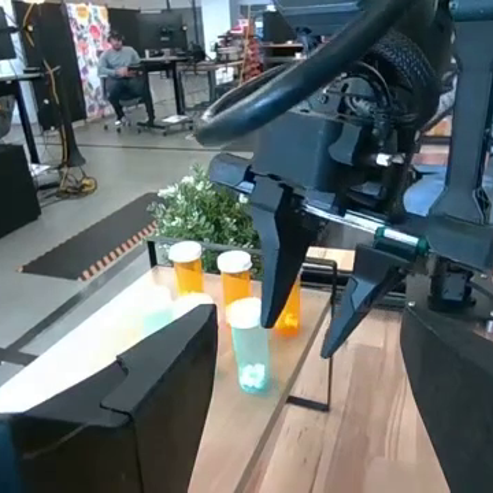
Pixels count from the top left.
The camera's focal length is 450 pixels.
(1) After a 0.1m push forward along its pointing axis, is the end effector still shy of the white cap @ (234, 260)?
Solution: Yes.
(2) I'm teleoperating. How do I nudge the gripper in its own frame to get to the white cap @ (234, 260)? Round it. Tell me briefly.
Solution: Move 5cm left, 8cm down and 24cm forward.
